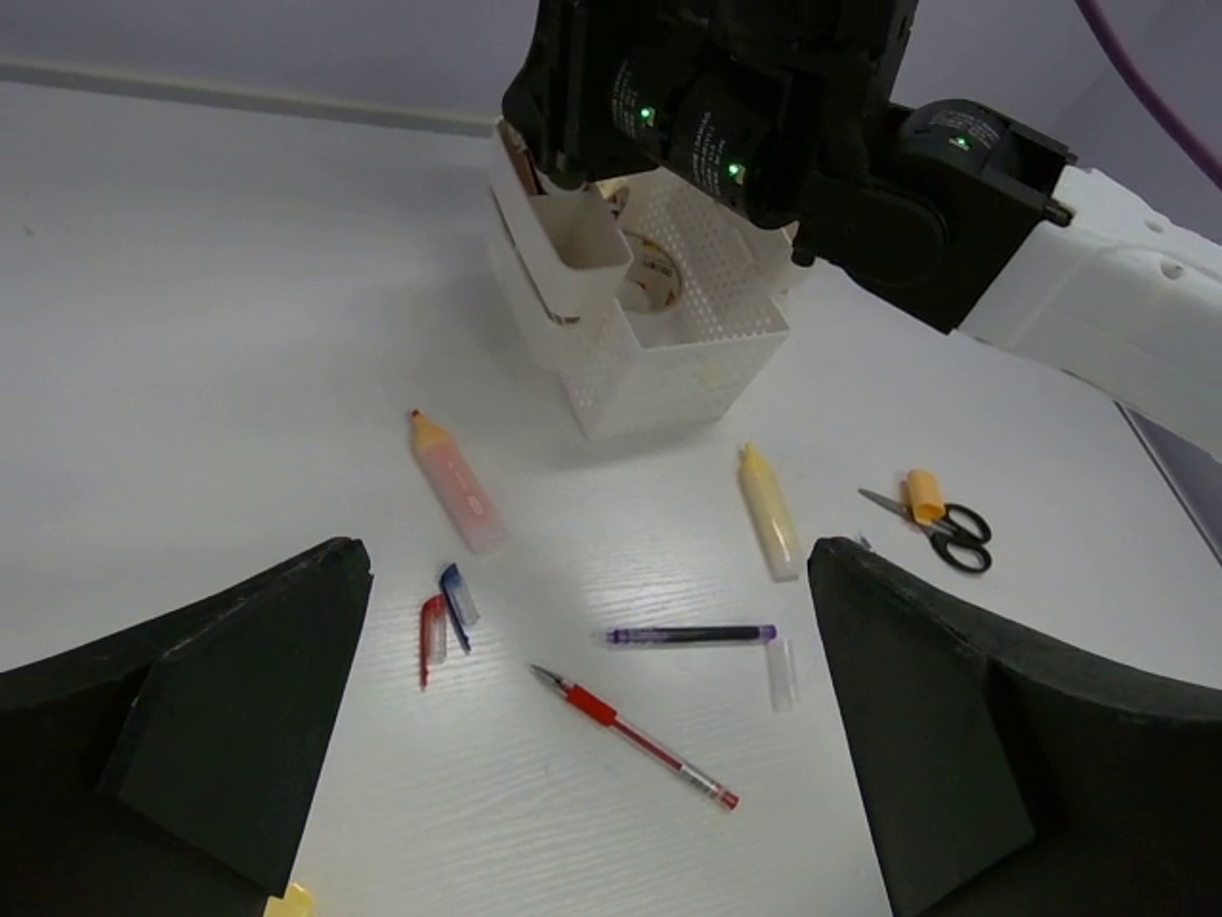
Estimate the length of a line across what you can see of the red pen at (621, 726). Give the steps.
Actual size ≈ 13.6 cm
Edge pixels: (531, 665), (736, 803)
Size in the image = sqrt((736 - 531)^2 + (803 - 665)^2) = 247 px
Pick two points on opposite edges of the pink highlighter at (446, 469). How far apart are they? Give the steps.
Actual size ≈ 10.1 cm
Edge pixels: (412, 412), (494, 550)
Size in the image = sqrt((494 - 412)^2 + (550 - 412)^2) = 161 px
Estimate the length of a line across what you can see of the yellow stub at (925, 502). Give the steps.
Actual size ≈ 4.1 cm
Edge pixels: (917, 471), (931, 520)
Size in the image = sqrt((931 - 917)^2 + (520 - 471)^2) = 51 px
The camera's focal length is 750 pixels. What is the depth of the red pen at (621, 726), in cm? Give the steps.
Distance = focal length * actual size / size in the image = 750 * 13.6 / 247 = 41.3 cm
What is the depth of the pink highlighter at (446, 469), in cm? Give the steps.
Distance = focal length * actual size / size in the image = 750 * 10.1 / 161 = 47.0 cm
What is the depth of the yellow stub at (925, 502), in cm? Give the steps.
Distance = focal length * actual size / size in the image = 750 * 4.1 / 51 = 60.3 cm
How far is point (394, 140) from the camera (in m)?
0.595
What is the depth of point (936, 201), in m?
0.263
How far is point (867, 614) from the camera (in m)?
0.118
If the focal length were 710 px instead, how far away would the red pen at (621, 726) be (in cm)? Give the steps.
Distance = focal length * actual size / size in the image = 710 * 13.6 / 247 = 39.1 cm
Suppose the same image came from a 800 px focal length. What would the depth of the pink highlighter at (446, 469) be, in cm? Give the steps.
Distance = focal length * actual size / size in the image = 800 * 10.1 / 161 = 50.2 cm
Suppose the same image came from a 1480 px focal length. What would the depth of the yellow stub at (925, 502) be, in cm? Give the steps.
Distance = focal length * actual size / size in the image = 1480 * 4.1 / 51 = 119.0 cm
